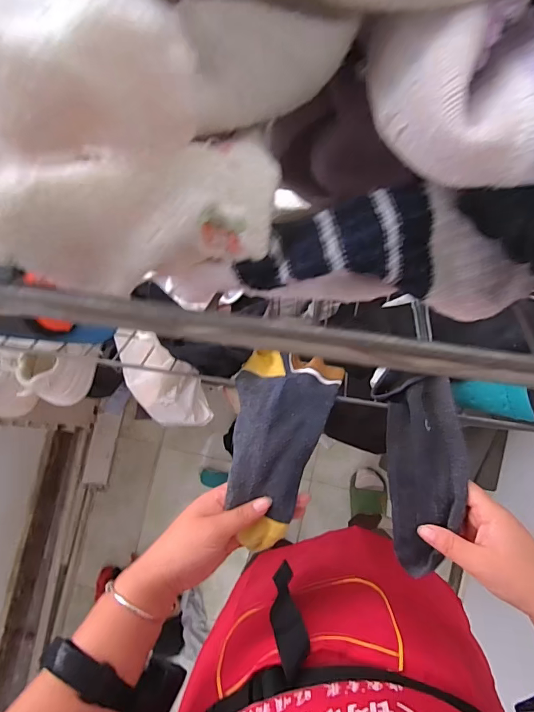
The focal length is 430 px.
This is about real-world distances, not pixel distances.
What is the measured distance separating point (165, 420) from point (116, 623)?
364 mm

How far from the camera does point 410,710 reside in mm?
282

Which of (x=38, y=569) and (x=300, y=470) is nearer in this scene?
(x=300, y=470)

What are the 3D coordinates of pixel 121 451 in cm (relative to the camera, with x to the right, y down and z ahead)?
(-47.4, 32.9, 143.1)

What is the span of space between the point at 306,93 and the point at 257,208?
29 mm

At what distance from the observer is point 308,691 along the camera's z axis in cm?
31.6

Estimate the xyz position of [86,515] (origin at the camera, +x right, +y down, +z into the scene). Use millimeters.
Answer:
(-581, 527, 1384)

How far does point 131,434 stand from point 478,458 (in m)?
1.075

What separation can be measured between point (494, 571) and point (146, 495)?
4.317ft

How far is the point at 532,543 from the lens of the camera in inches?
12.64

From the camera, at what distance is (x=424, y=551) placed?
1.225ft

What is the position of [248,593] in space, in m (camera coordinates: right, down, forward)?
(-0.027, 0.363, 0.613)

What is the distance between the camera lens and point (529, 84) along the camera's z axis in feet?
0.310

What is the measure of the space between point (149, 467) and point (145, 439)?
0.098 meters

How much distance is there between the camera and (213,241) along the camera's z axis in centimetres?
11.2

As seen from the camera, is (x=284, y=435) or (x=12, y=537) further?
(x=12, y=537)

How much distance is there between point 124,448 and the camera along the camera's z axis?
4.697 feet

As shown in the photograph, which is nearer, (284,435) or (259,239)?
(259,239)

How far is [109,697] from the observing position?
1.044ft

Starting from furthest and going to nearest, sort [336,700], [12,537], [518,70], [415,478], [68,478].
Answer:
[68,478] > [12,537] > [415,478] > [336,700] > [518,70]

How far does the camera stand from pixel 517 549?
32.2 cm

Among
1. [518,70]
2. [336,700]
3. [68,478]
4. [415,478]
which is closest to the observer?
[518,70]
